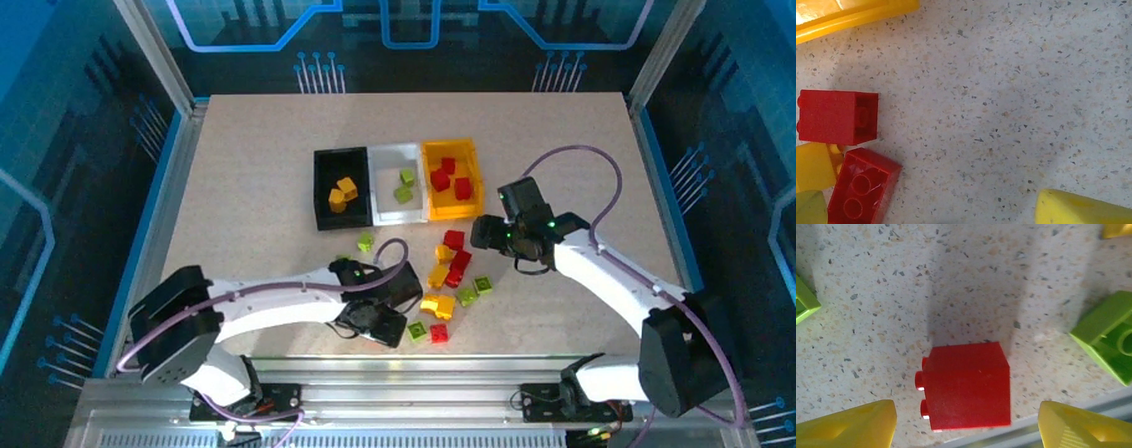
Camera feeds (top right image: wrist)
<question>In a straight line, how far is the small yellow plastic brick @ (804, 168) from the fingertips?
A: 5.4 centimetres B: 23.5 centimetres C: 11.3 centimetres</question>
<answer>C: 11.3 centimetres</answer>
